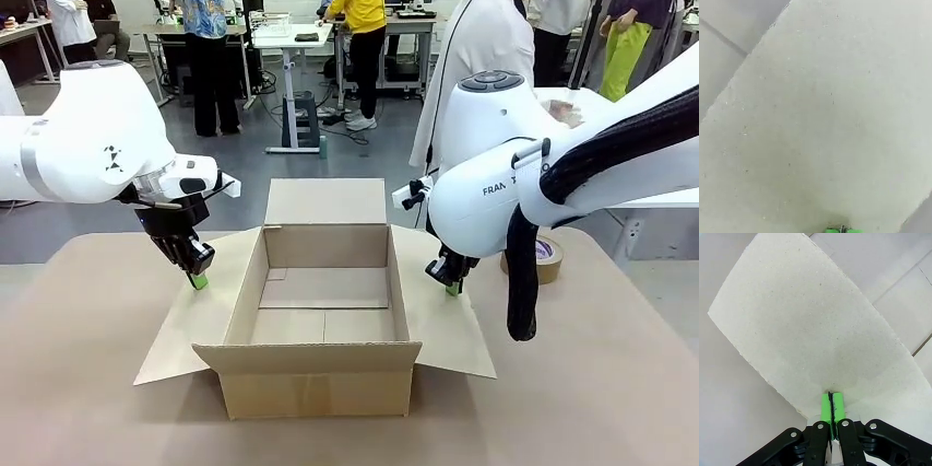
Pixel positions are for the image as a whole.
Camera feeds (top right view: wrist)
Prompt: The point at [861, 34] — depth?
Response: It's roughly 12.7 cm from the lens.

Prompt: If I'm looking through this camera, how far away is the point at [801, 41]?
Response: 12.3 cm, roughly.

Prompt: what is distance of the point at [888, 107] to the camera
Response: The point at [888, 107] sits about 13.4 cm away.

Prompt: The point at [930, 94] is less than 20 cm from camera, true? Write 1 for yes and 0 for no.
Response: 1

